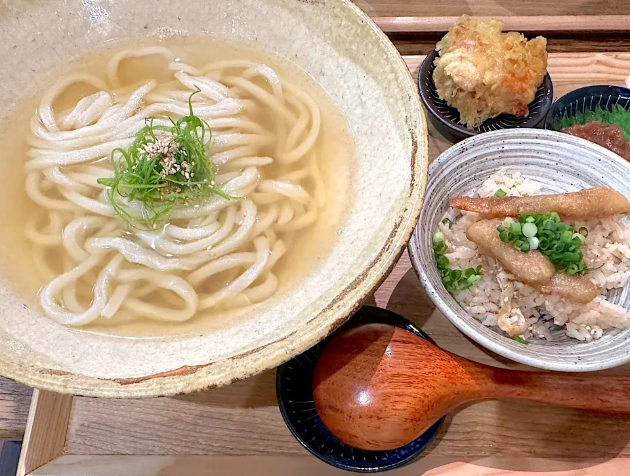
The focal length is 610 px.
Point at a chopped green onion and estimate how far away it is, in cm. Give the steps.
Location: (546, 238)
Opposite edges: (503, 220), (583, 256)
Size in the image = sqrt((583 - 503)^2 + (256 - 220)^2) = 88 px
True size: about 4.6 cm
Distance from the camera = focal length * true size / size in the image = 610 * 4.6 / 88 = 31.9 cm
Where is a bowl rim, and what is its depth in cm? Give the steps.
Location: (461, 127)
Opposite edges: (420, 95), (547, 115)
Size in the image = sqrt((547 - 420)^2 + (115 - 95)^2) = 129 px
True size: about 8.7 cm
Distance from the camera = focal length * true size / size in the image = 610 * 8.7 / 129 = 41.1 cm
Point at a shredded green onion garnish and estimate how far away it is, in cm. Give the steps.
Location: (163, 171)
Opposite edges: (115, 211), (209, 129)
Size in the image = sqrt((209 - 115)^2 + (211 - 129)^2) = 125 px
True size: about 6.4 cm
Distance from the camera = focal length * true size / size in the image = 610 * 6.4 / 125 = 31.2 cm
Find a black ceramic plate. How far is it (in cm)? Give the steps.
Location: (310, 419)
Opposite edges: (315, 346), (365, 471)
Size in the image = sqrt((365 - 315)^2 + (471 - 346)^2) = 135 px
True size: about 7.1 cm
Distance from the camera = focal length * true size / size in the image = 610 * 7.1 / 135 = 32.1 cm
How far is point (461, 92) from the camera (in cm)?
41.7
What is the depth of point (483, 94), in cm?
41.3
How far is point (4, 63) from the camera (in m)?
0.330
